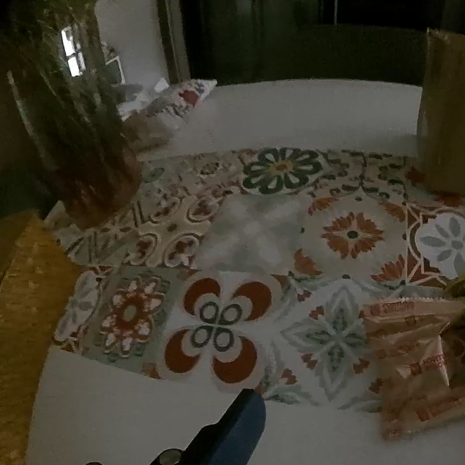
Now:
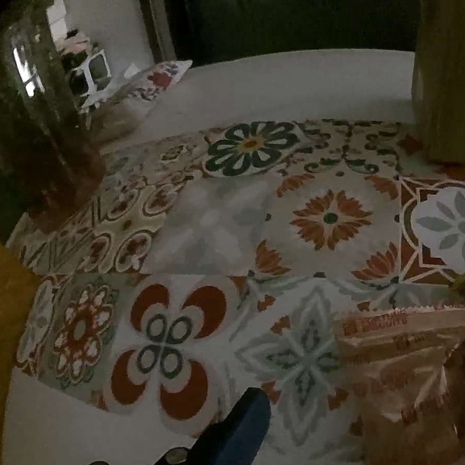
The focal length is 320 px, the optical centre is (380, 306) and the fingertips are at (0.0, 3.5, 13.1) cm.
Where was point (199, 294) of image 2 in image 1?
[246, 287]
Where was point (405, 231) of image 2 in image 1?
[410, 247]
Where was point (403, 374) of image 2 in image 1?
[412, 342]
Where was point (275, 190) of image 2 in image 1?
[307, 209]
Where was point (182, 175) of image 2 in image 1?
[221, 189]
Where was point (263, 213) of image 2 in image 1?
[298, 226]
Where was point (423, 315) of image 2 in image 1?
[425, 304]
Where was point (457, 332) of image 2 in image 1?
[449, 316]
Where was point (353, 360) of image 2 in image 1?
[374, 335]
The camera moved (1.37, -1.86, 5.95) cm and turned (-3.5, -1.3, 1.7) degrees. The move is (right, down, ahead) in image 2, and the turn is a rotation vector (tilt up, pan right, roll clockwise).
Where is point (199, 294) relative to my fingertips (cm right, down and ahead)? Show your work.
Match in image 1: (246, 287)
Lens distortion: too large to triangulate
Depth ≈ 17.7 cm
Right of the camera ≈ -11.4 cm
Down from the camera ≈ -0.7 cm
From the fingertips = (right, down, depth) − fingertips = (-11.4, -0.7, 17.7) − (0.0, 3.5, 13.1) = (-11.4, -4.2, 4.6) cm
Would the fingertips close on that exact spot? no
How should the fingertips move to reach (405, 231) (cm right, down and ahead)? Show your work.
Match in image 1: (410, 247)
Lens distortion: small
Without the rotation = (410, 247) rotated by (3.5, 1.3, -1.7) degrees = (416, 225)
Disparity in x = 416 − 405 = 11 px
Pixels from centre = 416 − 380 = 36 px
Depth = (focal length × move right − pixels from centre × move ahead) ÷ disparity = (320 × 1.37 − 36 × 5.95) ÷ 11 = (438.4 − 214.2) ÷ 11 = 224.2 ÷ 11 = 20.4 cm
Right of the camera = (x − centre x) × depth ÷ focal length = (405 − 380) × 20.4 ÷ 320 = 1.6 cm
Down from the camera = (y − centre y) × depth ÷ focal length = (231 − 306) × 20.4 ÷ 320 = -4.8 cm
From the fingertips = (right, down, depth) − fingertips = (1.6, -4.8, 20.4) − (0.0, 3.5, 13.1) = (1.6, -8.3, 7.3) cm
Would the fingertips close on that exact spot? no
